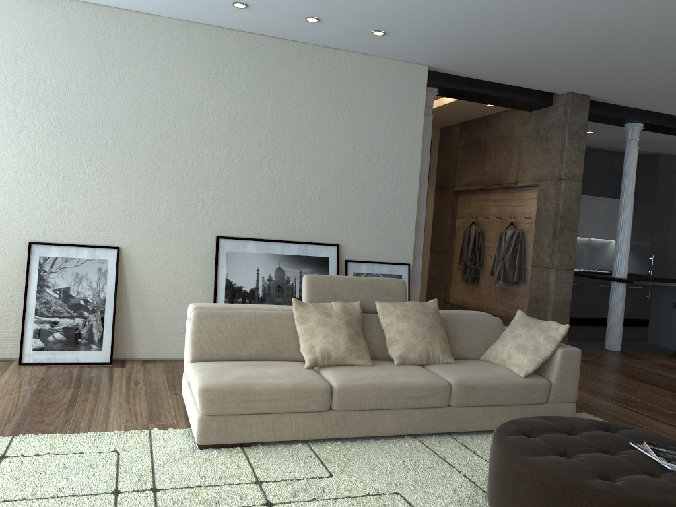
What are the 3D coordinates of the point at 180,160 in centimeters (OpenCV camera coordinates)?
(-139, -82, 517)

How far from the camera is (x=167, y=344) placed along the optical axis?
17.2ft

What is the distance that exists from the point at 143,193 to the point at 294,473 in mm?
3042

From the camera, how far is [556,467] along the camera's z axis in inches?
95.5

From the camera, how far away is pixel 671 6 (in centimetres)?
408

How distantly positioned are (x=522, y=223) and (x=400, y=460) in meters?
4.80

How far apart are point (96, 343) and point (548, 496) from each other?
383cm

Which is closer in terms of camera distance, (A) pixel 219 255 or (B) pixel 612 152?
(A) pixel 219 255

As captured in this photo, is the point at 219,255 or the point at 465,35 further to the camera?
the point at 219,255

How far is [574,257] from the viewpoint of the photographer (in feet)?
21.9

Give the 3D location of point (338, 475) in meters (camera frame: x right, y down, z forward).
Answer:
(0.01, 1.14, 3.00)

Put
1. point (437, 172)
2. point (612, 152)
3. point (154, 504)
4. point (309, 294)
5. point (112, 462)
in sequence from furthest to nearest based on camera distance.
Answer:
point (612, 152), point (437, 172), point (309, 294), point (112, 462), point (154, 504)

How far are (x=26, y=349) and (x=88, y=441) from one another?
75.7 inches

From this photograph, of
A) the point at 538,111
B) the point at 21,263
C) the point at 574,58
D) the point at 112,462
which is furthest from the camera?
the point at 538,111

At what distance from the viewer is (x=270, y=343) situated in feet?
12.6

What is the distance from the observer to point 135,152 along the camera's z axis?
504cm

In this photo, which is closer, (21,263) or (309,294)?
(309,294)

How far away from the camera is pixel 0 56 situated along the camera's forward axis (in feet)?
15.3

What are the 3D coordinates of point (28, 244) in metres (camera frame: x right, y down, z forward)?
(-2.53, -0.07, 4.80)

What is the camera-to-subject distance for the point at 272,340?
3.84 metres

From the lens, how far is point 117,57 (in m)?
4.95

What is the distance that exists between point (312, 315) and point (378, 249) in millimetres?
2114

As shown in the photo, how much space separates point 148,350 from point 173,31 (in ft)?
9.20
